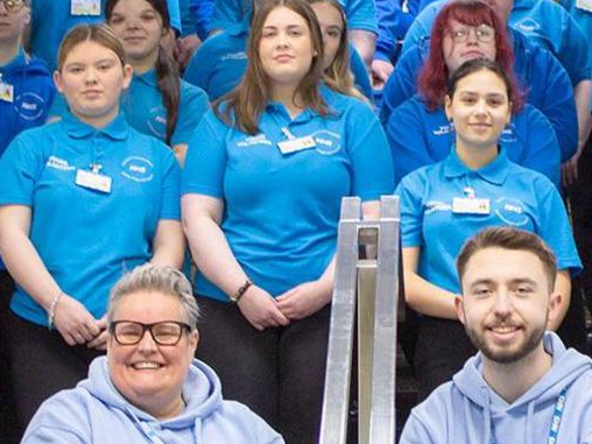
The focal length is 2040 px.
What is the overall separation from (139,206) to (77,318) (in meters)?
0.45

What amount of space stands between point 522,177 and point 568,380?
116 centimetres

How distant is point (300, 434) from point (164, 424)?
814 millimetres

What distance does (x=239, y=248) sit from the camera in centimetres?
529

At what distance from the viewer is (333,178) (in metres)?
5.37

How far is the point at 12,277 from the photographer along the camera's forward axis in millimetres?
5410

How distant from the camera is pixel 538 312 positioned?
426 centimetres

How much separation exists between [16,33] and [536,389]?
2689 mm

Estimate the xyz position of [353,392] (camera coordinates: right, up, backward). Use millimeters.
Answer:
(162, -478, -5711)

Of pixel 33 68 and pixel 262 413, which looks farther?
pixel 33 68

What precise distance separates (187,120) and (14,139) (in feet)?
2.38

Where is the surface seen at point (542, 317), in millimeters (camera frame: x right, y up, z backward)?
(518, -201, -4269)

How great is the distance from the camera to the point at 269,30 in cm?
555

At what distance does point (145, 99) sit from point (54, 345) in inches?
49.3

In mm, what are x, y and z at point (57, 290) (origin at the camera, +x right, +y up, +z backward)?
(-599, -173, -5150)

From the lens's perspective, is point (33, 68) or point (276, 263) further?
point (33, 68)

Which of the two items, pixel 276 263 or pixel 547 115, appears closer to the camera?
pixel 276 263

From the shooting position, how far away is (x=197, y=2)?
7388 millimetres

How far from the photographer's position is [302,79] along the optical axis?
5551mm

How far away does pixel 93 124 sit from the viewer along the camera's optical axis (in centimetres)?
557

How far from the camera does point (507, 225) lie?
4.91m
